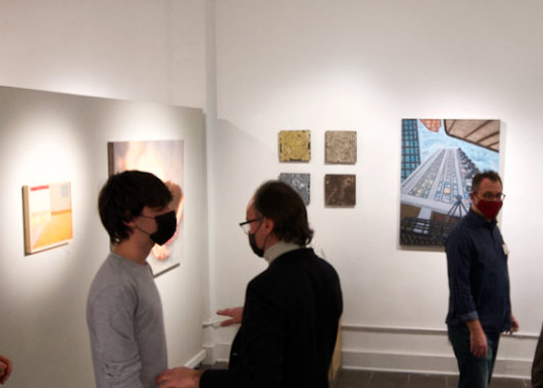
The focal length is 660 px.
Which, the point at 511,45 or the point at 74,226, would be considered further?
the point at 511,45

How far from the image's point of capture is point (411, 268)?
6144 mm

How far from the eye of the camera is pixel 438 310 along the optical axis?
20.1 ft

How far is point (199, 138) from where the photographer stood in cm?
616

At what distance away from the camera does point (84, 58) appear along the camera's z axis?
21.3 ft

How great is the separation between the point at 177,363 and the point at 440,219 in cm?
270

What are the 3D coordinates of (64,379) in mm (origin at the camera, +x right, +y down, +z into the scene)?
(-1277, 1143, 4002)

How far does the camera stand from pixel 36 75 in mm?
6624

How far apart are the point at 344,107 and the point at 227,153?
1203 millimetres

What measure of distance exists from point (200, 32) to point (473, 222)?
3.32 m

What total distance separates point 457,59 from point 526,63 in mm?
587

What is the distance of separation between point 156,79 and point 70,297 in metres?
2.91

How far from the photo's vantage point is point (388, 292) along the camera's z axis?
6.20m

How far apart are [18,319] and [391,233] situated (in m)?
3.62

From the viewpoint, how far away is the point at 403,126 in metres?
6.02

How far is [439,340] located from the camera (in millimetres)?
6161

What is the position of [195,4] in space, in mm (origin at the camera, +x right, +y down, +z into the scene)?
(-719, -1792, 6208)

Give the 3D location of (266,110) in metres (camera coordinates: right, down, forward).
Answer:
(-0.05, -0.79, 6.25)

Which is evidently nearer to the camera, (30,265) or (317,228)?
(30,265)

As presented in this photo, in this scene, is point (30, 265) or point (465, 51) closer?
point (30, 265)

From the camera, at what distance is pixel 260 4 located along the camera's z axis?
6.16 m
